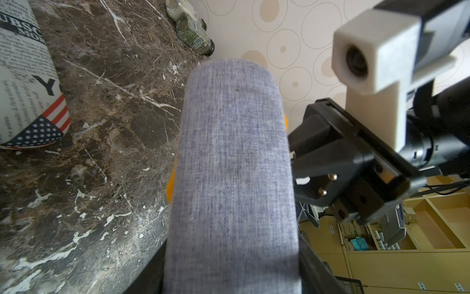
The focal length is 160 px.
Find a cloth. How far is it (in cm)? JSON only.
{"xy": [232, 245], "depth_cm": 6.6}
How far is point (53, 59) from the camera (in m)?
0.18
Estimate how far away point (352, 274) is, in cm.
242.4
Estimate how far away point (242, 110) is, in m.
0.09
